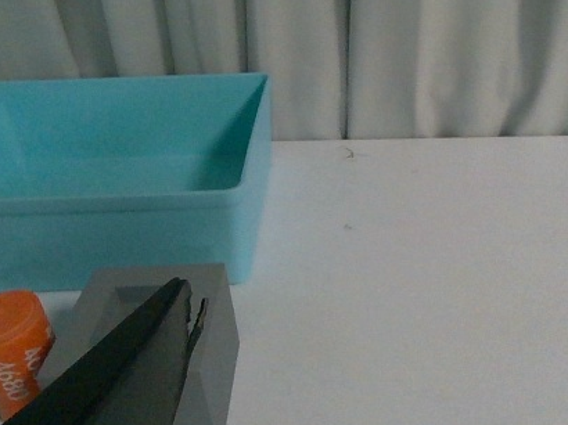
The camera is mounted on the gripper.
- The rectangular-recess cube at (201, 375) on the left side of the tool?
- Yes.
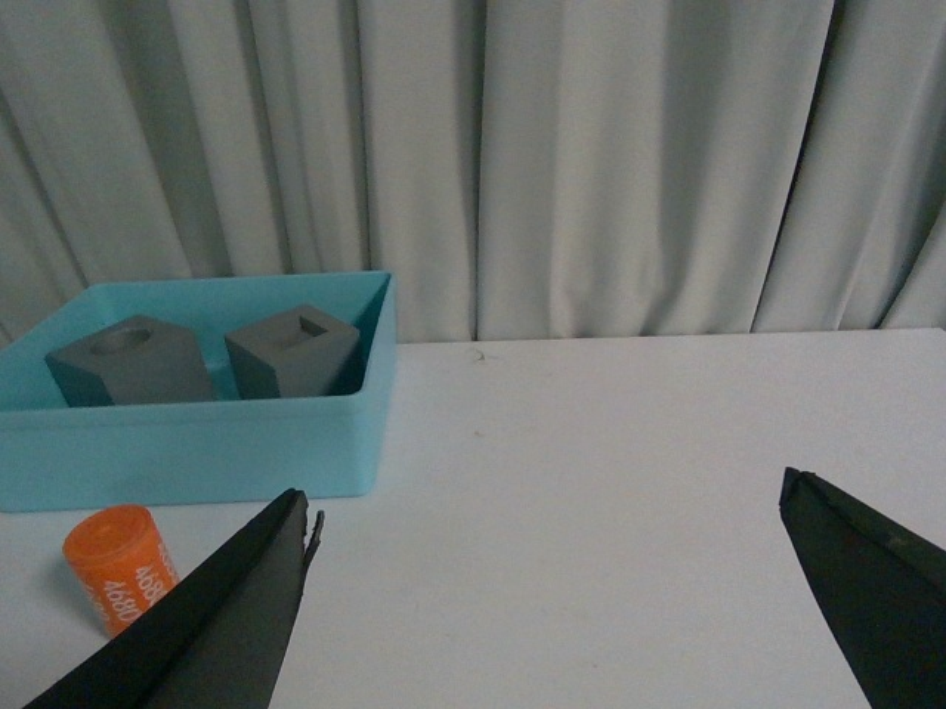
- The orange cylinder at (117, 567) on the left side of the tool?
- Yes.
